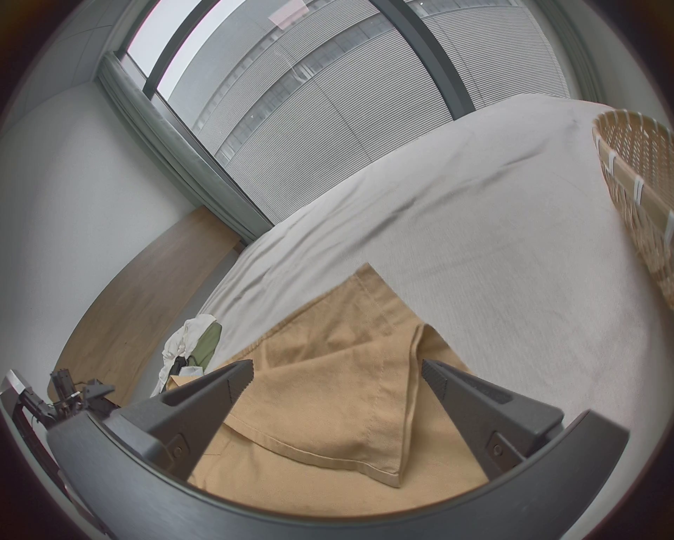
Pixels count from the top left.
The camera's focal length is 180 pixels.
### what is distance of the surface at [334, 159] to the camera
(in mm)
Approx. 938 mm.

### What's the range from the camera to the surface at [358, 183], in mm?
Approx. 641 mm.

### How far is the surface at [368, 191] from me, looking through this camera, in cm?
Approx. 49.0 cm.

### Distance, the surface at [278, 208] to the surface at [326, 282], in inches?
Approx. 43.0 in.

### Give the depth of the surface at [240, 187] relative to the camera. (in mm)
Approx. 1131 mm.

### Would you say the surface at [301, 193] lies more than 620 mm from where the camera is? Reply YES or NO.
YES.

